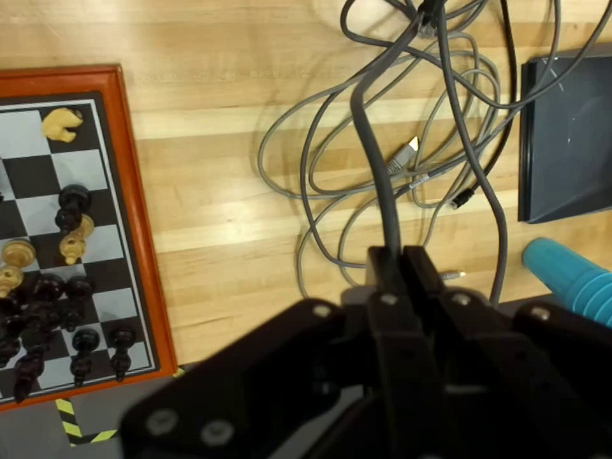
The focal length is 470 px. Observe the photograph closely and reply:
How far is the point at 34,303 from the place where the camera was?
0.43m

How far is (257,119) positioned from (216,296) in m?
0.22

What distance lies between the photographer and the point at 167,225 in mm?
501

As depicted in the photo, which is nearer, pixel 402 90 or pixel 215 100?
pixel 215 100

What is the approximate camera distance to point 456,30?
49.0 cm

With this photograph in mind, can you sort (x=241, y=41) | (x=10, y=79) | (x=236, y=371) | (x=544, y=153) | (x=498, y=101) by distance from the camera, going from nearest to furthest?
1. (x=236, y=371)
2. (x=10, y=79)
3. (x=241, y=41)
4. (x=498, y=101)
5. (x=544, y=153)

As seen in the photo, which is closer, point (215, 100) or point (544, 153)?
point (215, 100)

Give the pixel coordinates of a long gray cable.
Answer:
(384,190)

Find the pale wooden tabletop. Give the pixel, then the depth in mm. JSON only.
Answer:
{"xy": [213, 191], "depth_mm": 497}

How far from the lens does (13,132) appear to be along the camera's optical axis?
0.40 m

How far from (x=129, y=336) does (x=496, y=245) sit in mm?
492

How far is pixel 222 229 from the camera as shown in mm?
521

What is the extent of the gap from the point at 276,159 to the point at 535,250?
16.26 inches

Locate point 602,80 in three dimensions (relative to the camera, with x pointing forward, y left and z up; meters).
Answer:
(0.566, -0.363, 0.183)

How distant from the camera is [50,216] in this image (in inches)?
17.33

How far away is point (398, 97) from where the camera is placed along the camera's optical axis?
0.51 metres

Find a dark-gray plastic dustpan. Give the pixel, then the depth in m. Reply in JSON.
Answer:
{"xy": [602, 138], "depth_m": 0.613}

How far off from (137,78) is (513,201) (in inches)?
19.11

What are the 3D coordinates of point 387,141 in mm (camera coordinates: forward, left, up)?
(527, -92, 100)

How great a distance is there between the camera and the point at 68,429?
1.75 meters
